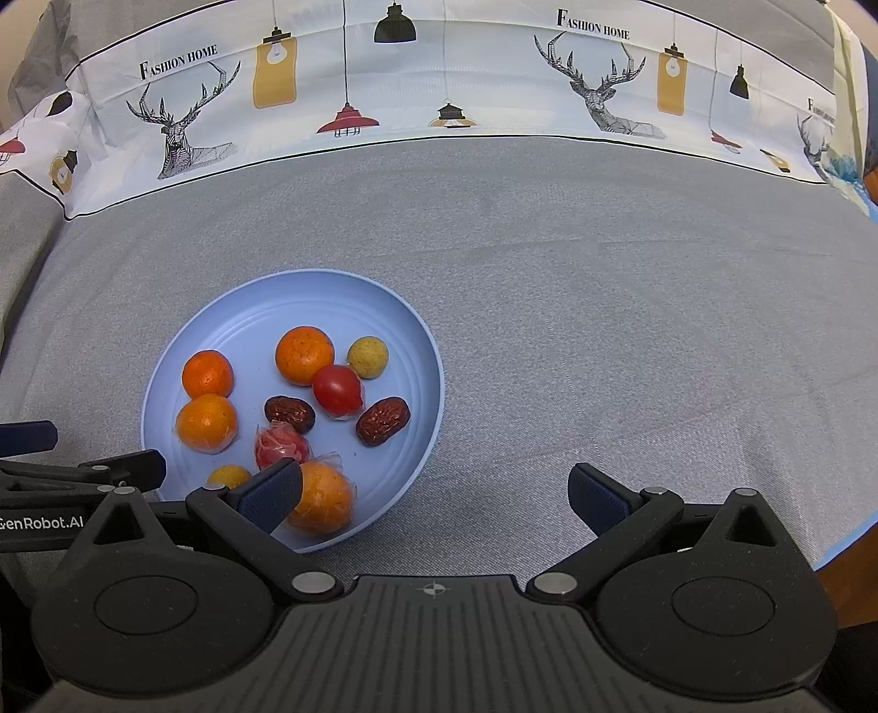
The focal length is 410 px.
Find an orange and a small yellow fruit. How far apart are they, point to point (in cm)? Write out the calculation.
Orange: at (306, 350), depth ≈ 24.0 cm
Small yellow fruit: at (367, 355), depth ≈ 24.8 cm
Gap across the image ≈ 3.7 cm
Depth gap = 24.8 - 24.0 = 0.8 cm
Total distance = √(gap across the image² + depth gap²) = √(3.7² + 0.8²) = 3.8 cm
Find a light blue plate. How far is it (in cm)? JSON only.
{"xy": [245, 323], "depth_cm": 27.8}
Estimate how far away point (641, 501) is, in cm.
9.1
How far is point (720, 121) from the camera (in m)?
0.505
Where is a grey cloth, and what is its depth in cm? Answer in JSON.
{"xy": [653, 318], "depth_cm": 28.9}
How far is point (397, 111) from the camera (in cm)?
47.1
